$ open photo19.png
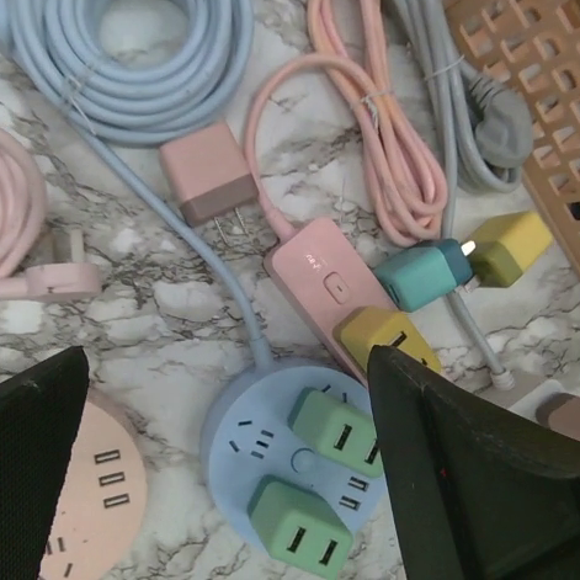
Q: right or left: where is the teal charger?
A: Right.
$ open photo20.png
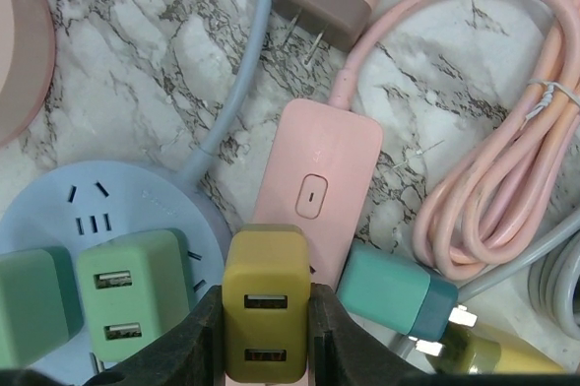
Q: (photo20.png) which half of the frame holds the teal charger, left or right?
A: Right.
